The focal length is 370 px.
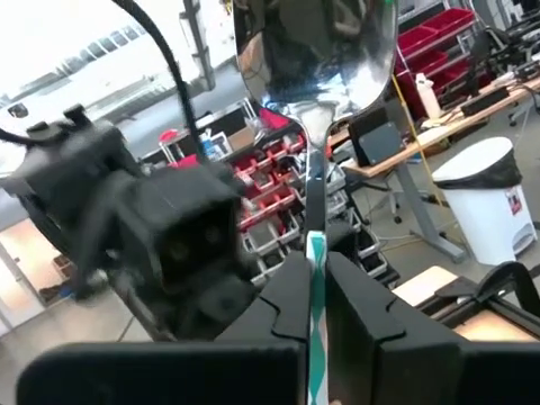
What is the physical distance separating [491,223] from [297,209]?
42.53 inches

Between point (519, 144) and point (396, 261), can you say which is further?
point (519, 144)

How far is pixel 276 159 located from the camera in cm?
218.0

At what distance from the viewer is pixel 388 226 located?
325.4 centimetres

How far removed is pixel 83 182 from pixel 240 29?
12.3cm

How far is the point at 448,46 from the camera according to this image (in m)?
4.658

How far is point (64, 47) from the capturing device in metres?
3.599

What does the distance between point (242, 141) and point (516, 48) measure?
2156 millimetres

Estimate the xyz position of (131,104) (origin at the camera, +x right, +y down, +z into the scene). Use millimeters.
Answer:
(-1703, -1206, 4485)

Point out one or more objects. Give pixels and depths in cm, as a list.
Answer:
- spoon (313, 56): 11.3 cm

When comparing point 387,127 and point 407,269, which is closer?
point 387,127

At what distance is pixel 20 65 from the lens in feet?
11.657

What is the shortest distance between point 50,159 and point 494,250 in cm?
230.2

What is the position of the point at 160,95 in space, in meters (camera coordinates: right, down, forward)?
(-1.367, -1.340, 4.561)

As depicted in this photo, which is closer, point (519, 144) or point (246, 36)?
point (246, 36)

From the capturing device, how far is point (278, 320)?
65 millimetres

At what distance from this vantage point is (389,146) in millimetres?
2176

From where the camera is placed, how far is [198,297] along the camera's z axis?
172 mm
